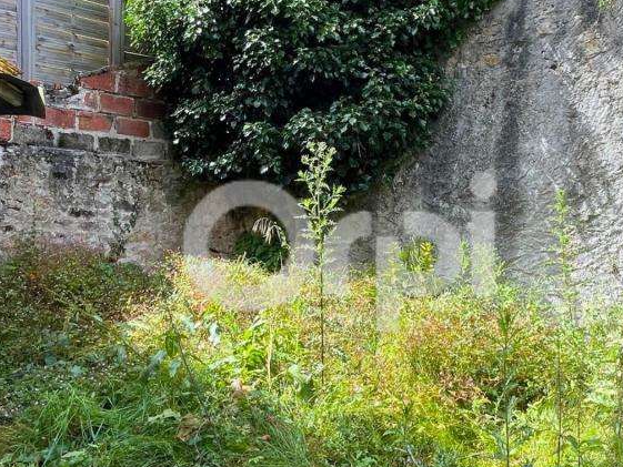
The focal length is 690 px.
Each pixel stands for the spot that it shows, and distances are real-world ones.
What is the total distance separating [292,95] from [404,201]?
142cm

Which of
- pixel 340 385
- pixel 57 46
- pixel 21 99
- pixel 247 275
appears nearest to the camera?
pixel 340 385

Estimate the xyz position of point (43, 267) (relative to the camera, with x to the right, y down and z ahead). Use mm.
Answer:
(-2155, 282, 5693)

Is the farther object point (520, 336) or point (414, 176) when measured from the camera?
point (414, 176)

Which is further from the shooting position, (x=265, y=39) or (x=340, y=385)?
(x=265, y=39)

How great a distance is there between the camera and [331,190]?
6406 millimetres

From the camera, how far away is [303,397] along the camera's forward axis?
367 cm

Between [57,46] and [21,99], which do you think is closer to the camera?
[21,99]

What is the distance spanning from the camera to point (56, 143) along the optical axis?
6.33 meters

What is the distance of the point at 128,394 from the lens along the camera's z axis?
386cm

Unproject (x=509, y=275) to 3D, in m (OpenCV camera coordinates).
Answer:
(1.70, 0.36, 5.87)

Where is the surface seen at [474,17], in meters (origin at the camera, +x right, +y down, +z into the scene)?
(1.47, -1.93, 6.17)

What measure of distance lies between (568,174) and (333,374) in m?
2.95

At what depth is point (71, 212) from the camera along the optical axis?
639 cm

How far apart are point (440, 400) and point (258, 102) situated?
355cm

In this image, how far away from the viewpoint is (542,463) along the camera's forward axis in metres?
2.99

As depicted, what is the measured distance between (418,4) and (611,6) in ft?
5.31

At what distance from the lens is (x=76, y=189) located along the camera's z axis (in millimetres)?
6423

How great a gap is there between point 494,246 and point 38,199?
4.01 m

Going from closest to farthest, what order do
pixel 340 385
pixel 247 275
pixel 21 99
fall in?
pixel 340 385, pixel 21 99, pixel 247 275

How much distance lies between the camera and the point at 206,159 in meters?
6.78

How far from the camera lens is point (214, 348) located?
4.42m

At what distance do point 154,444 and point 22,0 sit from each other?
505 cm
